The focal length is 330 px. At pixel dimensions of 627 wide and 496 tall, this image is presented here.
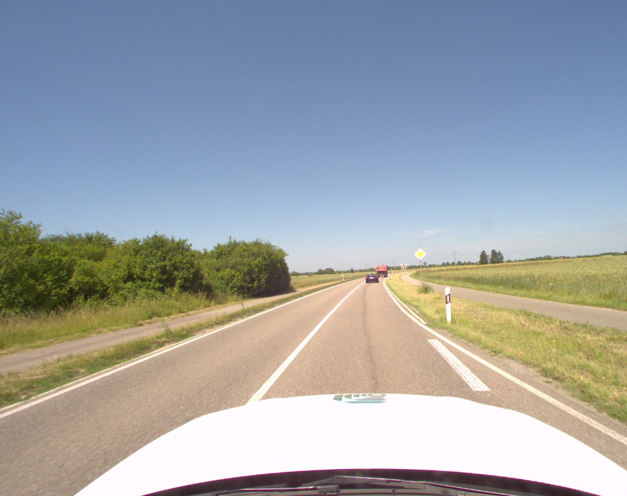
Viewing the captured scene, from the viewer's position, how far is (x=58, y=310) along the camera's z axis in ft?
63.0

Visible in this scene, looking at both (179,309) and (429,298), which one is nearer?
(429,298)

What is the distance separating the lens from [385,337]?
24.3 feet

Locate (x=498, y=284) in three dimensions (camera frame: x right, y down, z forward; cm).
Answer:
(1323, 255, 2165)

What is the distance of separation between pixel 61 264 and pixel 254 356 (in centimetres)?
1954

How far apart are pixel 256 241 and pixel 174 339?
26.3 meters

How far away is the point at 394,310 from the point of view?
12.6 metres

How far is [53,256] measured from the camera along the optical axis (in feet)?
66.9

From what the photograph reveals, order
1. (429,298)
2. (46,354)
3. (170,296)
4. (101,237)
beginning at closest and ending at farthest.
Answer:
(46,354)
(429,298)
(170,296)
(101,237)

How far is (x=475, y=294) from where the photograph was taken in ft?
58.6

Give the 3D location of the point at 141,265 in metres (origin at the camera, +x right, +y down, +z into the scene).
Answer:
(-11.32, 1.21, 23.71)

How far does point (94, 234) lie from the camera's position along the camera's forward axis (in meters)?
41.8

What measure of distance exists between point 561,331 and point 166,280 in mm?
24326

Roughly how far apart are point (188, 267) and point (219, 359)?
66.9 feet

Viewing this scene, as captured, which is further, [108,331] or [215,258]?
[215,258]

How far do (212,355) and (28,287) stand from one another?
1660 centimetres

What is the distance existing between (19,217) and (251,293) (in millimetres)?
16072

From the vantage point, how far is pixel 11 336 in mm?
13262

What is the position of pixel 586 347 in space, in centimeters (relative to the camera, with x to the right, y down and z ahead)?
(534, 191, 565)

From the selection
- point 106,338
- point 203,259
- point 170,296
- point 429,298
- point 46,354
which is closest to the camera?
point 46,354

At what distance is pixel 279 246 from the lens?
123ft

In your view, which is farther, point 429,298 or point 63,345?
point 429,298

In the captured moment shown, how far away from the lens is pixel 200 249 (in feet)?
140
